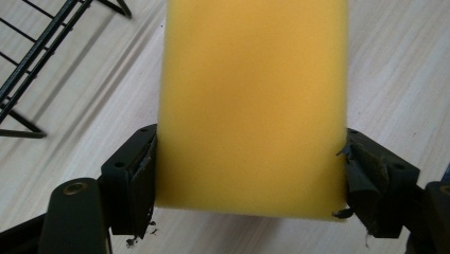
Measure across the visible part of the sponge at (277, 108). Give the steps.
Physical span ≈ 6.8 cm
Edge pixels: (159, 107), (345, 110)
Span in the image = √((345 - 159)² + (110 - 107)²) = 186 px
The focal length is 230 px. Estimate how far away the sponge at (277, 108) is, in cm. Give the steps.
Distance from the camera = focal length · physical span / span in the image = 230 · 6.8 / 186 = 8.4 cm
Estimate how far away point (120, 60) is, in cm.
16.6
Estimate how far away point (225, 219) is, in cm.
14.2
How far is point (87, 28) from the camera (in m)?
0.173
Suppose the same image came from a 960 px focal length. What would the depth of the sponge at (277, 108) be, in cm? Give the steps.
Distance from the camera = focal length · physical span / span in the image = 960 · 6.8 / 186 = 35.1 cm
